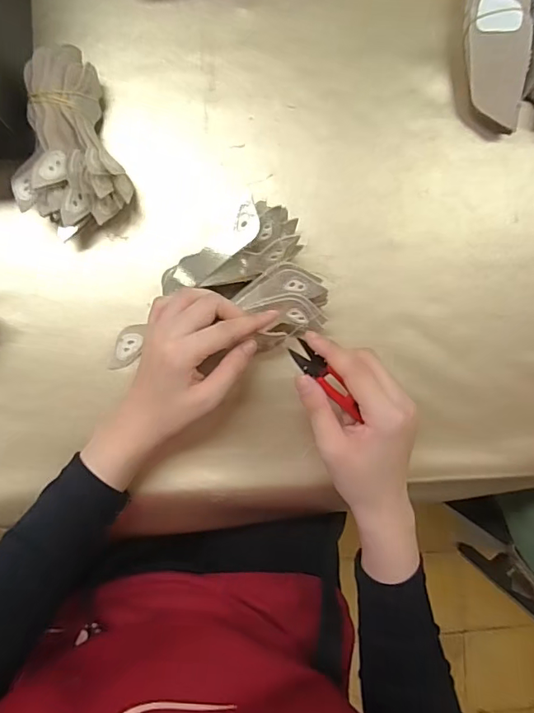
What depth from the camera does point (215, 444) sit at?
420 millimetres

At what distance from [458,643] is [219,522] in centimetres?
104.9

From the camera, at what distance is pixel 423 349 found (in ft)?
1.397

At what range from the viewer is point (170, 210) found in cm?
41.1

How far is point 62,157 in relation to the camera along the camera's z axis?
0.359m

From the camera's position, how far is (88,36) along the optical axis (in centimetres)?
39.8

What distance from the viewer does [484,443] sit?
43.6 centimetres

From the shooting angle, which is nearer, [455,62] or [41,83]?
[41,83]

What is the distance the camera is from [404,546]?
360 millimetres

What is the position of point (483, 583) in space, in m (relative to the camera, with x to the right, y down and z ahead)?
(0.507, 0.529, 1.128)

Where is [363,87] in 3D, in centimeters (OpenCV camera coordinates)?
(8.7, -24.4, 41.8)

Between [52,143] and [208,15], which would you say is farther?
[208,15]

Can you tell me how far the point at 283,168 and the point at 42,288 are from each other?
0.232 m

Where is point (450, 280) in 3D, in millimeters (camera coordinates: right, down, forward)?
(169, -70, 430)

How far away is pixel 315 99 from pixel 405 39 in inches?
4.01

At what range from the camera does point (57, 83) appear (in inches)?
14.01

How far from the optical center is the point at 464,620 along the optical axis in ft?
3.738

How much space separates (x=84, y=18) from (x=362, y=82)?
0.246 metres

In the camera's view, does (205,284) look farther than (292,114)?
No

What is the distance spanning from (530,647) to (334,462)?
3.920 feet

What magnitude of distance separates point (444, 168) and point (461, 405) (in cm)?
21.8
